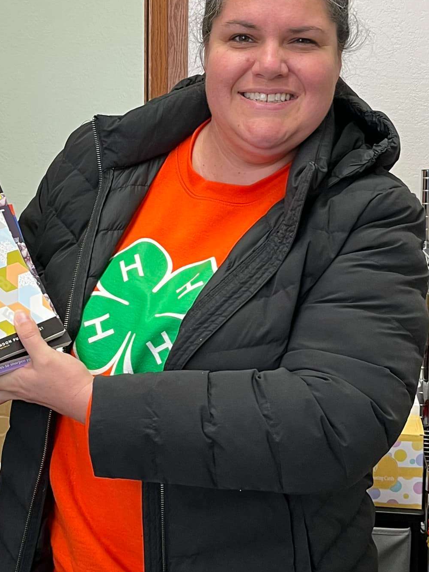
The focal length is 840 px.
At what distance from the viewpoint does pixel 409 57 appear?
2.17 m

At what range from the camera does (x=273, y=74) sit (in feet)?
3.68

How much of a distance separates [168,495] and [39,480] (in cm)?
21

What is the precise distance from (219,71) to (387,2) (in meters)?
1.17

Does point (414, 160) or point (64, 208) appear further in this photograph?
point (414, 160)

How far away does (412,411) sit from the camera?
6.60ft

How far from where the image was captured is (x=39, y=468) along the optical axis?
118 cm

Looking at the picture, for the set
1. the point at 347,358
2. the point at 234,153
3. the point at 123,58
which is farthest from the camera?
the point at 123,58

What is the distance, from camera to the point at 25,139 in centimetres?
382

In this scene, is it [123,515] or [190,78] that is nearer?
[123,515]

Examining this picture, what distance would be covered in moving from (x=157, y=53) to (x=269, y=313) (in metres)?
1.34

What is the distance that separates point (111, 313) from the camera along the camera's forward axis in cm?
116

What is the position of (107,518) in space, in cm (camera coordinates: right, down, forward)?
(-15, 32, 114)

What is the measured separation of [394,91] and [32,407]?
4.59 ft

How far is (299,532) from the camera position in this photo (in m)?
1.11

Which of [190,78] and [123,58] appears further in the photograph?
[123,58]

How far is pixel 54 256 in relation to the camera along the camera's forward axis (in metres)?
1.25

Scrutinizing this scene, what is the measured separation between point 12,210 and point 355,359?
52 centimetres

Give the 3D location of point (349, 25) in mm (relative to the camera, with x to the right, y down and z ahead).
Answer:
(198, -382, 1234)

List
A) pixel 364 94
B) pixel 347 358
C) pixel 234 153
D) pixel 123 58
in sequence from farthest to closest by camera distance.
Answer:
pixel 123 58, pixel 364 94, pixel 234 153, pixel 347 358

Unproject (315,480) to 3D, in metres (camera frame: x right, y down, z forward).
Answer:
(0.12, 0.23, 1.02)

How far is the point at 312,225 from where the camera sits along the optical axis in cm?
112

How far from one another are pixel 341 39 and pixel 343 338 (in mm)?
440
